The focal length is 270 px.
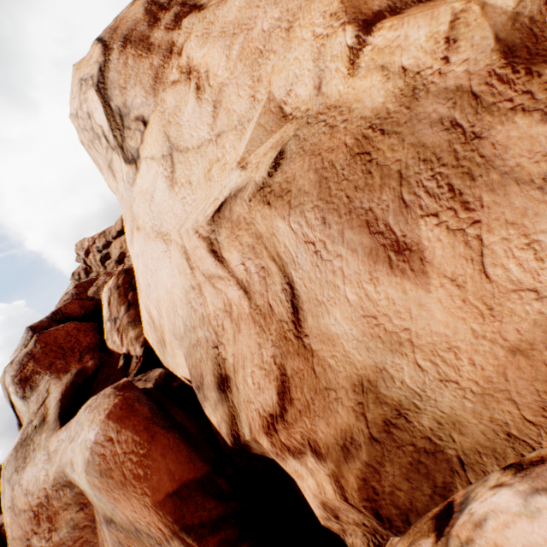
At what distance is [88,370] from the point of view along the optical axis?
819cm

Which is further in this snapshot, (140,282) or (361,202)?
(140,282)

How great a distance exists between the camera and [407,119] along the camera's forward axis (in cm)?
261

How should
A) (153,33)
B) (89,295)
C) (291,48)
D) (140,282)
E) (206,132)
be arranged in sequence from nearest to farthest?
(291,48)
(206,132)
(140,282)
(153,33)
(89,295)

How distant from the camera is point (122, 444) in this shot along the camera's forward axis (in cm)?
407

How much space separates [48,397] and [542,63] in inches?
438

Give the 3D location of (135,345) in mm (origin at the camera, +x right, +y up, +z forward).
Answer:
(-4353, -2278, 8625)

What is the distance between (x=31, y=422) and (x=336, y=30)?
1041 cm

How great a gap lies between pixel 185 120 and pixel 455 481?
6499mm

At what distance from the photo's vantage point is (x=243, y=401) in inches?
141

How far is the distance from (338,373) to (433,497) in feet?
4.47

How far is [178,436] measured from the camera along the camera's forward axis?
4.21 metres

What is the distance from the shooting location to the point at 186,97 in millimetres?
5344

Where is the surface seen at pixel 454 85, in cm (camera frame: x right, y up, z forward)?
(165, 171, 249)

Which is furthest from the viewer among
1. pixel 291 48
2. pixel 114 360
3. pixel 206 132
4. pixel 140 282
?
pixel 114 360

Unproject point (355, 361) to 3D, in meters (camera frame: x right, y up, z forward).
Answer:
(0.85, -0.91, 2.83)

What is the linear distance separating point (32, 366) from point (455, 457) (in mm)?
11228

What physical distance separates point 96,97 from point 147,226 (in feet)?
14.6

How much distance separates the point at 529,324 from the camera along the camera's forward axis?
2012mm

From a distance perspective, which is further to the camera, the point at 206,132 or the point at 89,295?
the point at 89,295

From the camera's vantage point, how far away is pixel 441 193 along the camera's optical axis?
7.64ft

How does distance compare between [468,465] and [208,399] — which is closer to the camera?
[468,465]

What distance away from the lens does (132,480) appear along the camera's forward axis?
388cm
